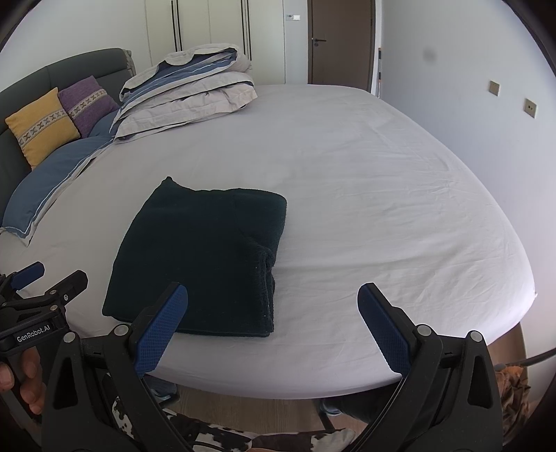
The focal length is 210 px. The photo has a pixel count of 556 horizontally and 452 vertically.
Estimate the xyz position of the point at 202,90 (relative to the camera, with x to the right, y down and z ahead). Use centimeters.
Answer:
(-31.4, -60.0, 78.6)

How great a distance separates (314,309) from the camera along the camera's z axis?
271mm

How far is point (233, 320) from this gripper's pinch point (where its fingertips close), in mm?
142

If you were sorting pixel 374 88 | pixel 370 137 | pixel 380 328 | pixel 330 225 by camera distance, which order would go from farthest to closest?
pixel 374 88, pixel 370 137, pixel 330 225, pixel 380 328

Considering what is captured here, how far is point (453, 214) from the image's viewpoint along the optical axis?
36.9 cm

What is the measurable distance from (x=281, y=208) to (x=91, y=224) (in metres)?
0.48

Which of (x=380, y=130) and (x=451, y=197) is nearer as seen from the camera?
(x=451, y=197)

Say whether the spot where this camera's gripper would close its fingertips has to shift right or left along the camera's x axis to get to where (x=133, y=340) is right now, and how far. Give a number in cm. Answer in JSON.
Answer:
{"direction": "left", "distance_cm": 5.5}

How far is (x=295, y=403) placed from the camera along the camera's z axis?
555 millimetres

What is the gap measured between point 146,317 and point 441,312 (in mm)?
374

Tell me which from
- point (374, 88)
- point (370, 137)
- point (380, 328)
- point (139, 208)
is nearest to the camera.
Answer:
point (380, 328)

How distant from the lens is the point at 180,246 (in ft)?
1.01

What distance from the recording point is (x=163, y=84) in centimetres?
75.2

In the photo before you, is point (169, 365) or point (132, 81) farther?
point (132, 81)

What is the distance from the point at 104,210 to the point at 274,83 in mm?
2313

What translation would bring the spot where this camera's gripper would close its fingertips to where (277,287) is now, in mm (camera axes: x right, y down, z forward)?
(5, 50, 168)

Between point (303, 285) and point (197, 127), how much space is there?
0.77 m

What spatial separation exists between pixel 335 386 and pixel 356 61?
328.5cm

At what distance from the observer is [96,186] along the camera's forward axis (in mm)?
540

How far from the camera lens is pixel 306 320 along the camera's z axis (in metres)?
0.26

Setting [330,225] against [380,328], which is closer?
[380,328]

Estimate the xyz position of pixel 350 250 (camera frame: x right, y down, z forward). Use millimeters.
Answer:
(126, 40, 335)

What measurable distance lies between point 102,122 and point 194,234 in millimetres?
1260

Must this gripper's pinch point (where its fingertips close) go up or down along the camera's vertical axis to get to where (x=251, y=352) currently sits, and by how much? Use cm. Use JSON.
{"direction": "down", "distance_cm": 11.9}

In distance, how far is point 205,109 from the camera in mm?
802

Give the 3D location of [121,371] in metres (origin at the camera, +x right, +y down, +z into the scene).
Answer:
(-0.050, 0.048, 0.046)

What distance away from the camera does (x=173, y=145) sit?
2.198ft
